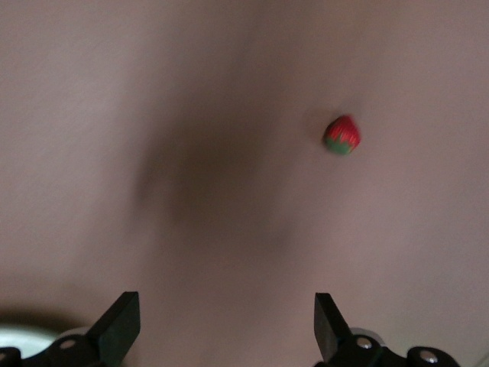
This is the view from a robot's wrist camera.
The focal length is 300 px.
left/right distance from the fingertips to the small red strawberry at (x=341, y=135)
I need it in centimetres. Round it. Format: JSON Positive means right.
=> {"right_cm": 10}
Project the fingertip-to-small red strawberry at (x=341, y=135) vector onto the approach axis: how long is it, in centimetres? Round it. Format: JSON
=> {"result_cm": 12}
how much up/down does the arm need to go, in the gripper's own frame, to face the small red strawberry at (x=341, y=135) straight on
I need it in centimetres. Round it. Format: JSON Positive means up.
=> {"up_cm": 10}
